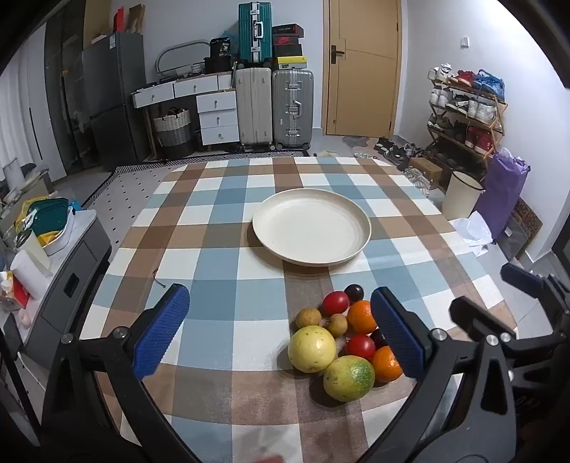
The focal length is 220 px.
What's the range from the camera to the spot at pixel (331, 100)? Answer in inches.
Around 81.3 in.

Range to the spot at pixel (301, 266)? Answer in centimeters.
Around 31.4 cm.

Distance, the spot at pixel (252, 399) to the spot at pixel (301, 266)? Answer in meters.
Estimated: 0.195 m.

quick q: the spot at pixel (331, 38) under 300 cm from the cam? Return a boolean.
true

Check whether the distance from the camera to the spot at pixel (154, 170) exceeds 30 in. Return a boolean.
true

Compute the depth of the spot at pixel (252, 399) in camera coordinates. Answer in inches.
Roughly 6.6 in.

